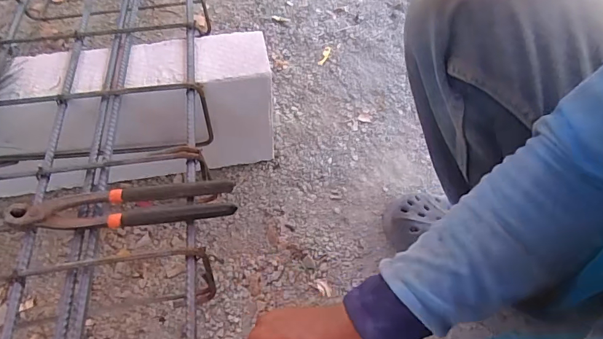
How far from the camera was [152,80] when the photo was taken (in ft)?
1.81

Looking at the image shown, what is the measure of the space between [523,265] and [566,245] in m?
0.03

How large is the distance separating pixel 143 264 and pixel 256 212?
185mm

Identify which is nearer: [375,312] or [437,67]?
[375,312]

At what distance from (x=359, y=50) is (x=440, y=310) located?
0.68 m

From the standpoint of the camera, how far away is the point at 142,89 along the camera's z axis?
1.734 feet

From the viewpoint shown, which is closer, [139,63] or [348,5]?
[139,63]

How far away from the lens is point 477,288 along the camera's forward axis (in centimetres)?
30.9

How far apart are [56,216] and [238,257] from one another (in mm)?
272

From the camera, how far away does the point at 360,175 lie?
714 millimetres

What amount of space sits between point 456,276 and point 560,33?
0.20m

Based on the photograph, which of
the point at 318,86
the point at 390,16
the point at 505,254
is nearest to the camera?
the point at 505,254

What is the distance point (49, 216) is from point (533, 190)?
433mm

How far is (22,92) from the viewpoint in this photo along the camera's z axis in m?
0.53

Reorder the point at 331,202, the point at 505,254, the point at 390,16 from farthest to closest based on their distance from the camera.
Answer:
the point at 390,16, the point at 331,202, the point at 505,254

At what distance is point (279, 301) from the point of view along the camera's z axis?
0.59 meters

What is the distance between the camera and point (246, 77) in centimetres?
56.9

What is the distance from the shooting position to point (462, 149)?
0.40 m

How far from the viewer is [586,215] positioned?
0.959 ft

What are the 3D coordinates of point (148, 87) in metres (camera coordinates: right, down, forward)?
(-0.198, -0.106, 0.533)

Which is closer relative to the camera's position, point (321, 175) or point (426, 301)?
point (426, 301)

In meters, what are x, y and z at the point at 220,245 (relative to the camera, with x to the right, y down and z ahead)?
(-0.123, 0.116, 0.638)

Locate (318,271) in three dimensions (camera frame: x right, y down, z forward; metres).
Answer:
(0.022, 0.145, 0.612)
